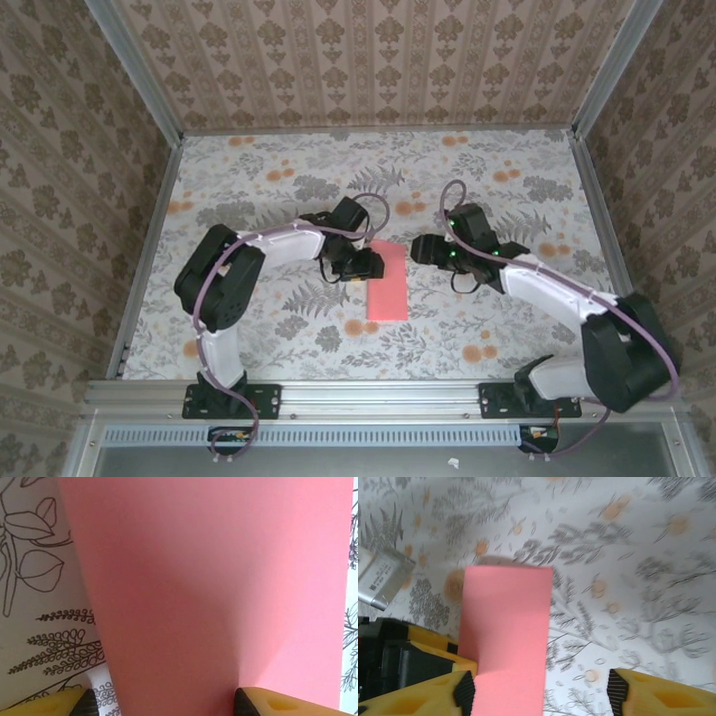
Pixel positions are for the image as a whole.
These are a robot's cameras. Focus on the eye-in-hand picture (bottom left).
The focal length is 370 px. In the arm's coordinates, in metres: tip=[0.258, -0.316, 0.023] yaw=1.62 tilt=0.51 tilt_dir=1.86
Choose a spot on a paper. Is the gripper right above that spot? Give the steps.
Paper: pixel (201, 531)
Spot straight below the gripper: (161, 701)
Error right in the image ~ 0.011 m
Error up in the image ~ 0.044 m
Image right, in the arm's axes = (cos(yaw), sin(yaw)) = (cos(1.62), sin(1.62)) = (-0.049, 0.999)
Image up, in the arm's axes = (-sin(yaw), cos(yaw)) = (-0.999, -0.049)
Move = error right * image right + error up * image up = 0.011 * (-0.049, 0.999) + 0.044 * (-0.999, -0.049) = (-0.044, 0.009) m
New position = tip + move = (0.258, -0.316) + (-0.044, 0.009) = (0.214, -0.307) m
Distance to move = sqrt((-0.044)**2 + 0.009**2) = 0.045 m
Lined up (within 0.02 m)? 0.045 >= 0.02, so no
